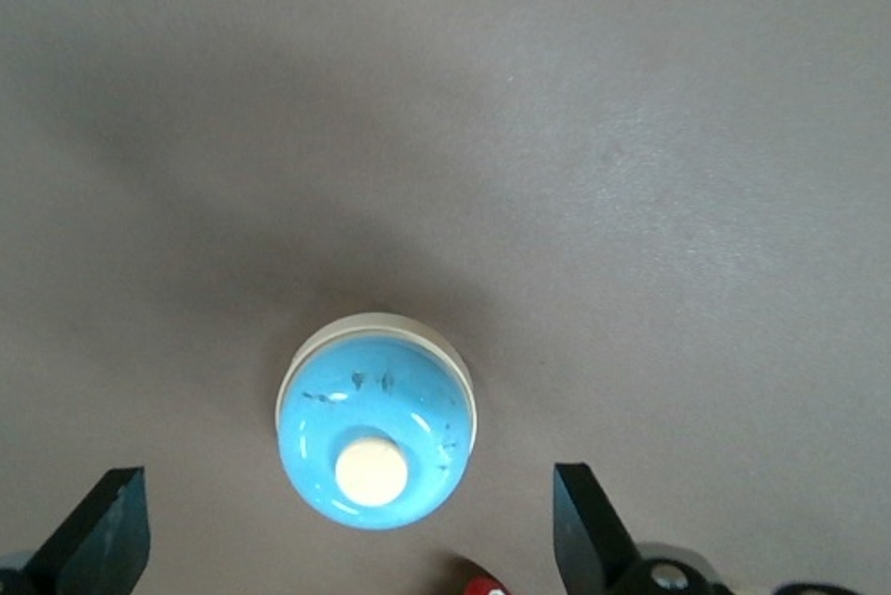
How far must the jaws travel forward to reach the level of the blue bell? To be level with the blue bell, the gripper must still advance 28 mm.
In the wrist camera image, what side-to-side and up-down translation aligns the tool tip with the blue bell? The end effector points straight at the blue bell after shifting 6 mm to the right and 3 mm up.
